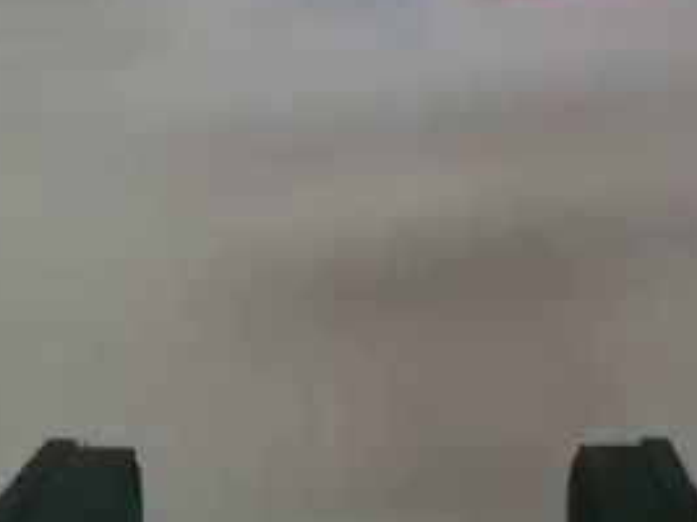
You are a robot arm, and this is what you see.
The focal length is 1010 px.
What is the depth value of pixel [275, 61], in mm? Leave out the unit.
574
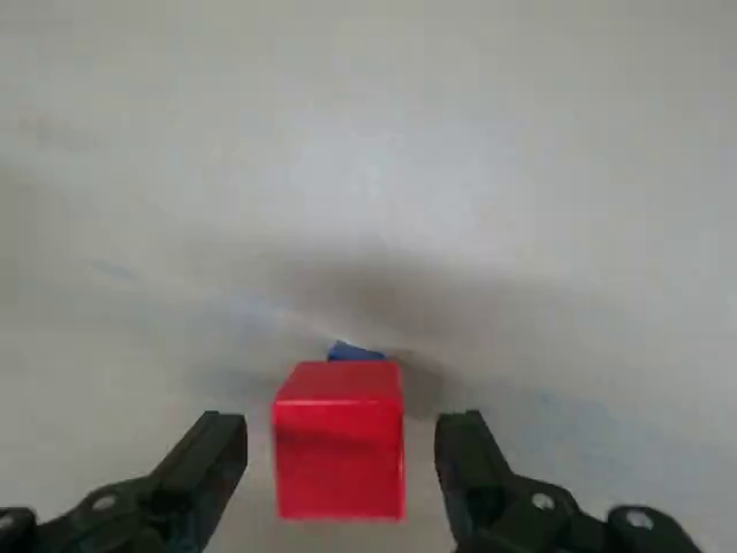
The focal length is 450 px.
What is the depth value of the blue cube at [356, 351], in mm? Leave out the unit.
262
